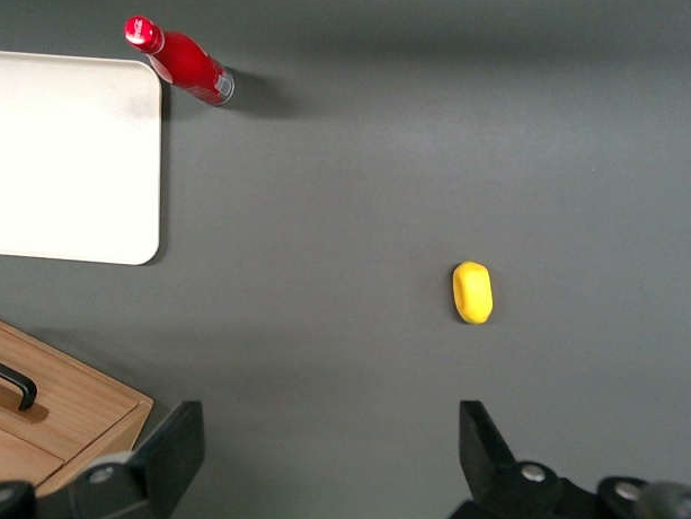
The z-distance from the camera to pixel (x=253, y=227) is 59.0 centimetres.
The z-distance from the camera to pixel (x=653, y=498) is 8.5 centimetres.
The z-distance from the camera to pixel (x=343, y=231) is 58.6 centimetres.
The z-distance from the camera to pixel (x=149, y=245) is 59.7 centimetres.
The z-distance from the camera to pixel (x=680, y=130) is 55.5 centimetres.
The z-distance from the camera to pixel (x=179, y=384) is 62.0 centimetres.
